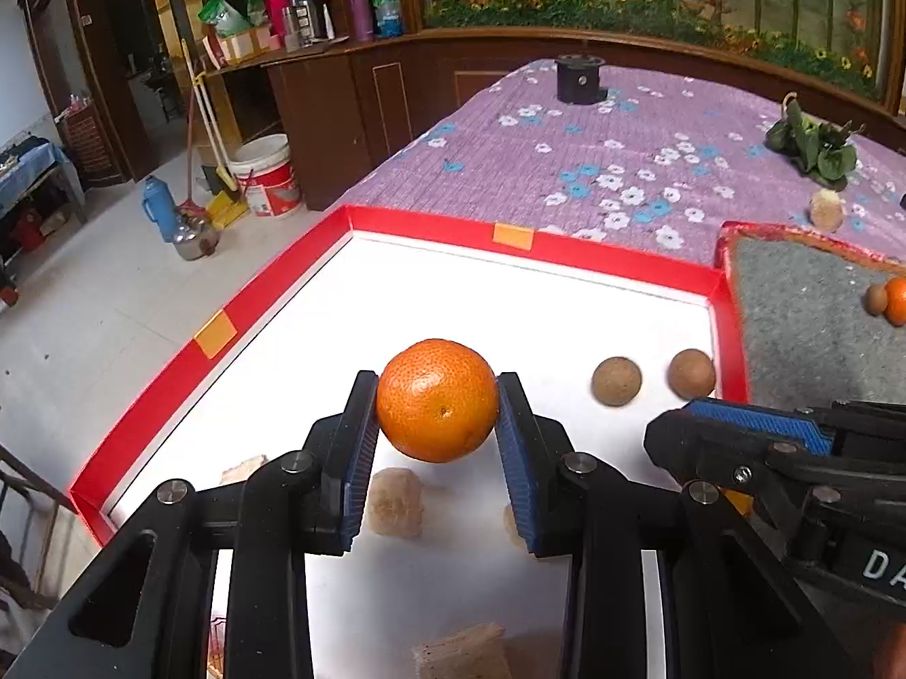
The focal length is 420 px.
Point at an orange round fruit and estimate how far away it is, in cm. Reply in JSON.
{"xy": [438, 389], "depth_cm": 10.3}
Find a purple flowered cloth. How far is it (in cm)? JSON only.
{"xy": [650, 168], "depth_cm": 35.8}
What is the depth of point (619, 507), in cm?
6.4
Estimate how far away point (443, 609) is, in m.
0.117
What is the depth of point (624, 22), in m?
1.091
